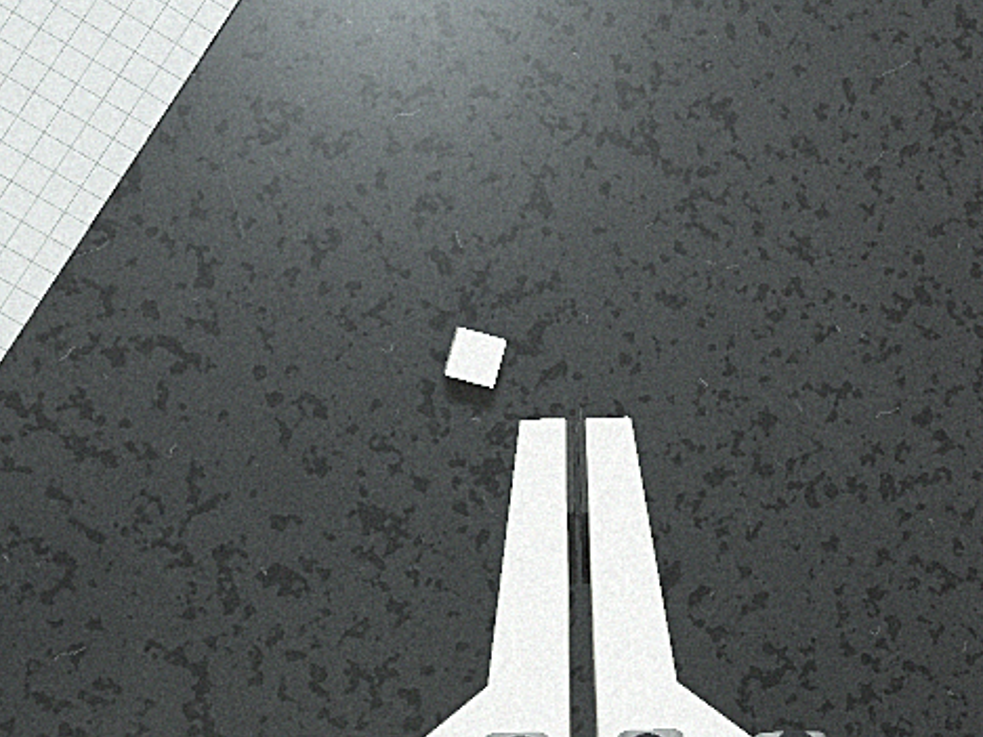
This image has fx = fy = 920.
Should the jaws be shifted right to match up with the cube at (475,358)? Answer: no
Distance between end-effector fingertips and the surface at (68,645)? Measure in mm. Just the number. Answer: 371
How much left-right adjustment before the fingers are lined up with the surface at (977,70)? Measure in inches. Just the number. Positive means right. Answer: +8.7
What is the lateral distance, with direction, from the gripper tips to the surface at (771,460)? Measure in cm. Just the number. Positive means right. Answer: +10.5
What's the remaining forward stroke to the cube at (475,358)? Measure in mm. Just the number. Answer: 234
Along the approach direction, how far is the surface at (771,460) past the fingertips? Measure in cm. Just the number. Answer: 24.4
